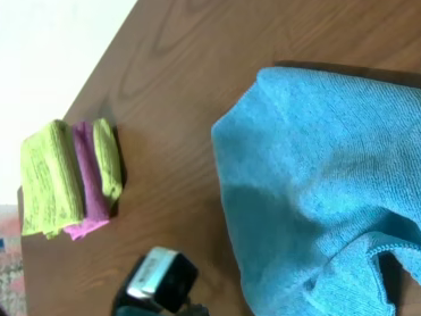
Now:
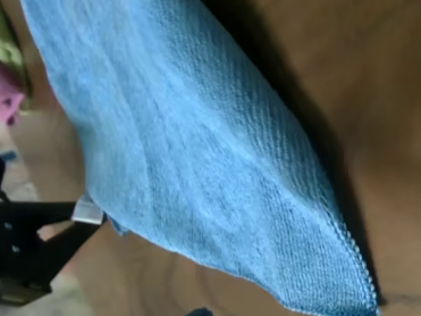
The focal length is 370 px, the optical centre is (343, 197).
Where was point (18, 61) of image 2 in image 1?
[116, 196]
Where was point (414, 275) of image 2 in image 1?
out of view
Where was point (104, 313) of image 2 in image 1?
out of view
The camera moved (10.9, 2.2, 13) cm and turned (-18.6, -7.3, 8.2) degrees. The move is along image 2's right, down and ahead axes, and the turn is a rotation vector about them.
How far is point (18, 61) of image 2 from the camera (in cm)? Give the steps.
Same point in image 1: (116, 196)
Lens distortion: too large to triangulate
Estimated depth ≈ 43.0 cm
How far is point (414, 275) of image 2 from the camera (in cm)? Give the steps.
Same point in image 1: out of view, so can't triangulate
Estimated depth ≈ 11.0 cm
